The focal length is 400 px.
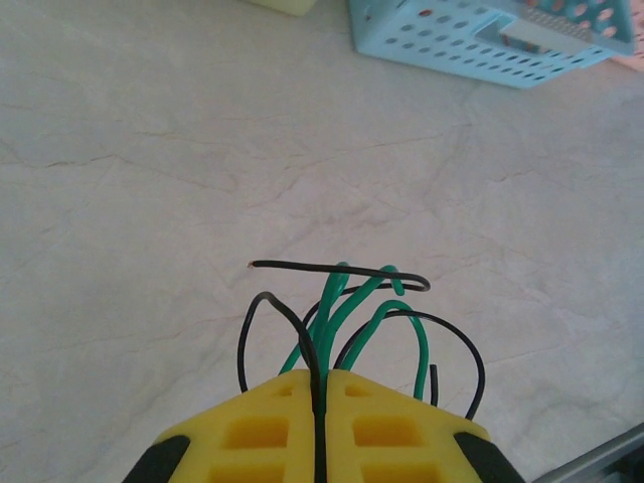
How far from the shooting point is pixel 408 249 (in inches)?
10.54

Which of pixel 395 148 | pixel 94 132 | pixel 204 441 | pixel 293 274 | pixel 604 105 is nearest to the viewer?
pixel 204 441

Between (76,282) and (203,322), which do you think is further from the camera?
(203,322)

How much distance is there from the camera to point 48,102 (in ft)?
0.58

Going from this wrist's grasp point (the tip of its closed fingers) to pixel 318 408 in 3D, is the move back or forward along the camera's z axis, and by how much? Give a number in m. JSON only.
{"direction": "back", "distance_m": 0.019}

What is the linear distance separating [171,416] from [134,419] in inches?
0.63

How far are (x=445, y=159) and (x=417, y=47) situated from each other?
8.2 cm

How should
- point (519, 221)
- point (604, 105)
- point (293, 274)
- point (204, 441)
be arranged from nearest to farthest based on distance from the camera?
point (204, 441) → point (293, 274) → point (519, 221) → point (604, 105)

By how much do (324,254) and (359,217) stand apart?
0.04 metres

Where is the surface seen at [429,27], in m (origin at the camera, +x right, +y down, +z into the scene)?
(0.069, -0.132, 0.240)

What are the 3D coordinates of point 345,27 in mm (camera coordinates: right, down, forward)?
(20, -147, 268)

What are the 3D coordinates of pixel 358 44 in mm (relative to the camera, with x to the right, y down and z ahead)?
(28, -132, 261)

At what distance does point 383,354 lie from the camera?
0.25 meters

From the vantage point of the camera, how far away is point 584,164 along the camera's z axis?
1.287 ft

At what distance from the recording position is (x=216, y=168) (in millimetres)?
212

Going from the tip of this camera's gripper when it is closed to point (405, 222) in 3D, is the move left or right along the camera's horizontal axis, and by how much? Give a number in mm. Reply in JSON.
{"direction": "right", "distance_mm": 60}

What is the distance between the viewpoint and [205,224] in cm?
20.5

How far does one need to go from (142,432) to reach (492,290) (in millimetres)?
253

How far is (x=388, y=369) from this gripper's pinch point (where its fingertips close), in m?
0.17

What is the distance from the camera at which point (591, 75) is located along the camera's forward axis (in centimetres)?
42.5

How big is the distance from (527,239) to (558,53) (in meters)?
0.14

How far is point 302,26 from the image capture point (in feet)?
0.83

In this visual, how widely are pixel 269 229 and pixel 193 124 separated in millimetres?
69

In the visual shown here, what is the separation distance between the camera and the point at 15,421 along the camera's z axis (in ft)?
0.52

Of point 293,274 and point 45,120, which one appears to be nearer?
point 45,120

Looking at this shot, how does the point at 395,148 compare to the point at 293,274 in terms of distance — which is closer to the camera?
the point at 293,274

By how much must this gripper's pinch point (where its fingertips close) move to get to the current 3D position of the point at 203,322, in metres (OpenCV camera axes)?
(-0.057, 0.005, 0.105)
